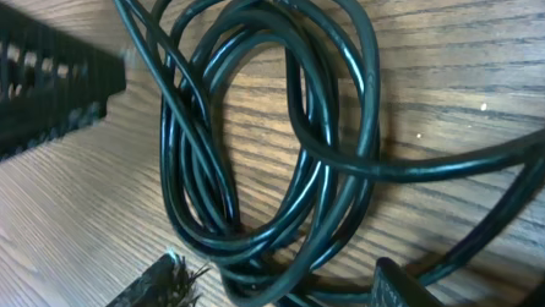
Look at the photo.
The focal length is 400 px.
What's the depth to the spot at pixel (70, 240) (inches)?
I'd say 11.1in.
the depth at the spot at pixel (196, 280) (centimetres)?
Estimated at 18.4cm.
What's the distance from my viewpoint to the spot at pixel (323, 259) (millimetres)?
Roughly 131mm from the viewpoint.
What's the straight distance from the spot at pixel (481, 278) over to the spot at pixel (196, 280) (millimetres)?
Estimated: 123mm.
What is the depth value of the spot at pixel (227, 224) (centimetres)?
Maybe 16.2cm.
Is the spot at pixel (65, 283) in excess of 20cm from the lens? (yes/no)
Yes
